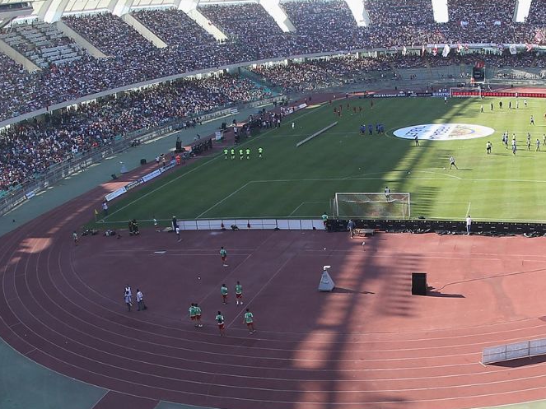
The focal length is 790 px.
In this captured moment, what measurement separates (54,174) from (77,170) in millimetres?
2443

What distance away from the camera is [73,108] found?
2725 inches

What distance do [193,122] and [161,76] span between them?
7.65 m

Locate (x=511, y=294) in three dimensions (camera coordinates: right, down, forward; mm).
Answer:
(9829, 3674, 31465)

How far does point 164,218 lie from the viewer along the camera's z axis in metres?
46.6

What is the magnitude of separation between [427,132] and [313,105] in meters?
18.2

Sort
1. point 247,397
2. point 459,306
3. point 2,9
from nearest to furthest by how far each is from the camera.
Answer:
point 247,397, point 459,306, point 2,9

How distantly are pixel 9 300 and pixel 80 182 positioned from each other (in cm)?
2133

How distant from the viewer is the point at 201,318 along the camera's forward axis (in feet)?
104

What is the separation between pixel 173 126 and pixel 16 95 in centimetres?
1302

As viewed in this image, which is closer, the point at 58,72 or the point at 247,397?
the point at 247,397

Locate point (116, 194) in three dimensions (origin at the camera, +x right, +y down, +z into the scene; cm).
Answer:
(-940, -48, 5144)

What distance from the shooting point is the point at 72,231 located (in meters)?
45.5

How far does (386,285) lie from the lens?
110 feet

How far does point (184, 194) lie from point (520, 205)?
68.3 ft

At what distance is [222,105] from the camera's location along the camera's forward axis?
3144 inches

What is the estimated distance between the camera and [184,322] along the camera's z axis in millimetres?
31864

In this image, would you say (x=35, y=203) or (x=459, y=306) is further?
(x=35, y=203)

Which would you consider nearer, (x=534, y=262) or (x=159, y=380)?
(x=159, y=380)

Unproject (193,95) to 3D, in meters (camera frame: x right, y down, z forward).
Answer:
(-7.32, -10.43, 80.13)

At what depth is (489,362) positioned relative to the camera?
26.1 m

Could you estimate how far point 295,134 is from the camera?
6650 centimetres

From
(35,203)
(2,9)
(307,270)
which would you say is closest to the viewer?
(307,270)
